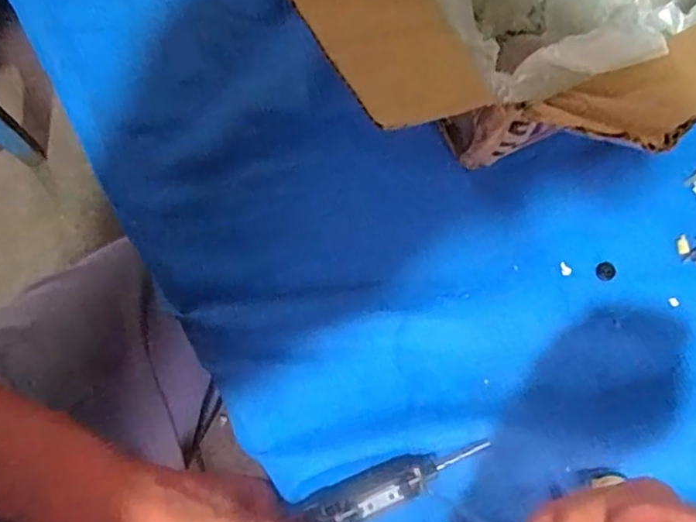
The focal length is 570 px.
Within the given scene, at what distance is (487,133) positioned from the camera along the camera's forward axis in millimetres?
293

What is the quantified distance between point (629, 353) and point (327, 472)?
0.18 m

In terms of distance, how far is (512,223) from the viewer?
0.35 meters

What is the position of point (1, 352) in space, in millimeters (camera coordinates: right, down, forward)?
(-254, 67, 415)

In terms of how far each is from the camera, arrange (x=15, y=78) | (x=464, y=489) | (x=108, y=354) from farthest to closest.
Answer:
(x=15, y=78)
(x=108, y=354)
(x=464, y=489)

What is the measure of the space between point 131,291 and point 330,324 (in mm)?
191

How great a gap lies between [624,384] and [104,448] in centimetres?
28.5

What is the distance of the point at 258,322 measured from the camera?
33.8 cm

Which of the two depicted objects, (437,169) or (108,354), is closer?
(437,169)

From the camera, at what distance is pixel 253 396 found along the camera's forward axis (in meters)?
0.33

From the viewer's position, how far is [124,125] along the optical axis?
359 millimetres

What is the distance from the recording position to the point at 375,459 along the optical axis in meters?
0.32

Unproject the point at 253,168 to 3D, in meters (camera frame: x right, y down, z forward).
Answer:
(-0.061, -0.060, 0.360)

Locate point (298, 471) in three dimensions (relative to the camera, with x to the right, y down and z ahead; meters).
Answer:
(-0.027, 0.113, 0.317)

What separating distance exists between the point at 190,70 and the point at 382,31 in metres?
0.18

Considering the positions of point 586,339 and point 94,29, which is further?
point 94,29

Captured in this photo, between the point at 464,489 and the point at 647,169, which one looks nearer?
the point at 464,489

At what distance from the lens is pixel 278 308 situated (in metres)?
0.34

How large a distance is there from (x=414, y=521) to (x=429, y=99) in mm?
225

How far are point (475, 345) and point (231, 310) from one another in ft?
0.47

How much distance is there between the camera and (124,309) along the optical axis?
0.44 m

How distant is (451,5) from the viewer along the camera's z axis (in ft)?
0.91

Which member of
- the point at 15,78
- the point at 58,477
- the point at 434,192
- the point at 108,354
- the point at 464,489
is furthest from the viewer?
the point at 15,78
